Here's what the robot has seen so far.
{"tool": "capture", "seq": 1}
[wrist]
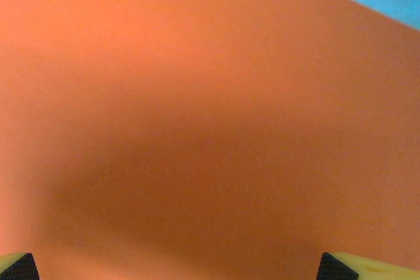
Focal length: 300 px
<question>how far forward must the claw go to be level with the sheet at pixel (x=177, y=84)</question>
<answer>26 millimeters.</answer>
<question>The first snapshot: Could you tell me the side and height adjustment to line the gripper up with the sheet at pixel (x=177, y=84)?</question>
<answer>0 millimeters left and 51 millimeters up to line up with the sheet at pixel (x=177, y=84).</answer>
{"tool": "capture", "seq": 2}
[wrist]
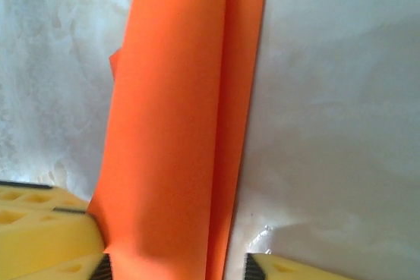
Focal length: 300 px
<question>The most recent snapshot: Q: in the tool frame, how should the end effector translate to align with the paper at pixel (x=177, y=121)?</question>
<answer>I'd say 0 millimeters left and 43 millimeters up.</answer>
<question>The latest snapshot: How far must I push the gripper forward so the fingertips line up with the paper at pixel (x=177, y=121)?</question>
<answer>Estimated 15 millimeters.</answer>
